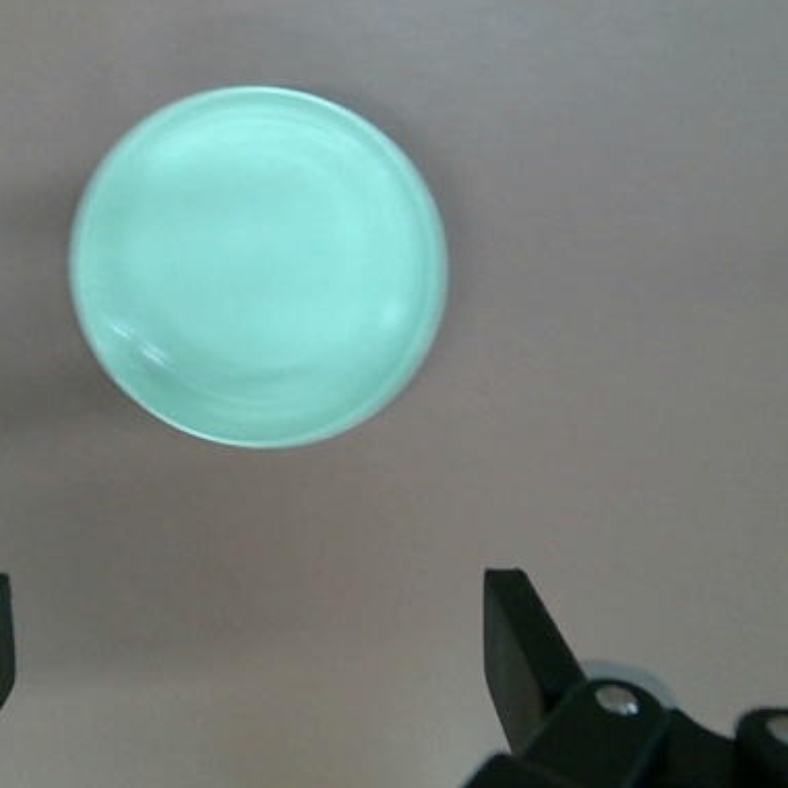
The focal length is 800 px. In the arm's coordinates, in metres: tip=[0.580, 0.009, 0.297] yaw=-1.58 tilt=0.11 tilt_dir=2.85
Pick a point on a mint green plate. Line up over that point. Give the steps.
Mint green plate: at (259, 267)
Spot straight below the gripper: (292, 282)
Gap right in the image ≈ -0.018 m
Gap up in the image ≈ 0.009 m
Image right, in the arm's axes = (cos(yaw), sin(yaw)) = (cos(-1.58), sin(-1.58)) = (-0.009, -1.000)
Image up, in the arm's axes = (-sin(yaw), cos(yaw)) = (1.000, -0.009)
Move = gap right × image right + gap up × image up = -0.018 × (-0.009, -1.000) + 0.009 × (1.000, -0.009) = (0.009, 0.018) m
Goal = tip + move = (0.580, 0.009) + (0.009, 0.018) = (0.589, 0.027) m
Distance to move = √(0.009² + 0.018²) = 0.02012 m
Lined up already (within 0.02 m)? 0.02012 ≥ 0.02, so no
